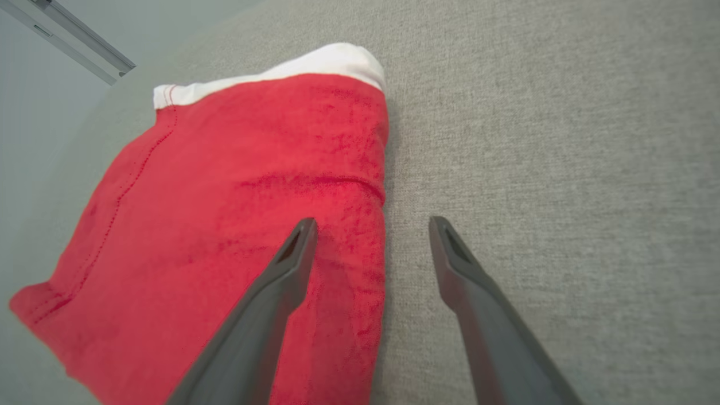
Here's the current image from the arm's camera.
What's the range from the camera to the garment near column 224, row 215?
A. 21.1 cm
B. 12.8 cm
B
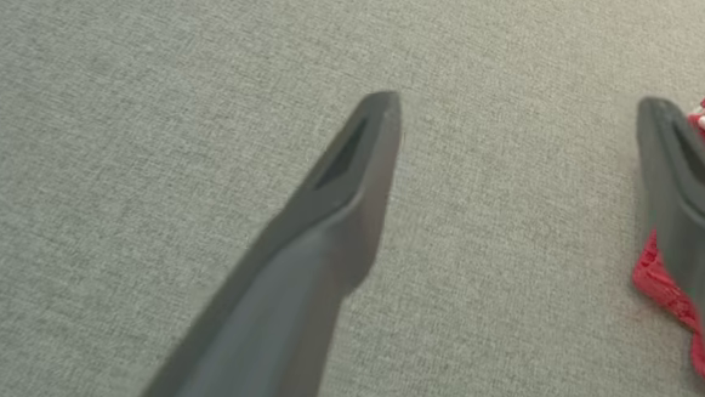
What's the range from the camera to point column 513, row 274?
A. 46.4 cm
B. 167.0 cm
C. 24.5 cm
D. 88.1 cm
C
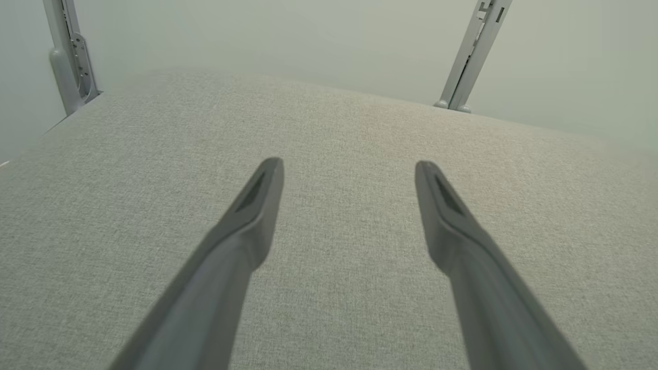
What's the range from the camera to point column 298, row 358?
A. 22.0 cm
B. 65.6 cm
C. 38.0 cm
A
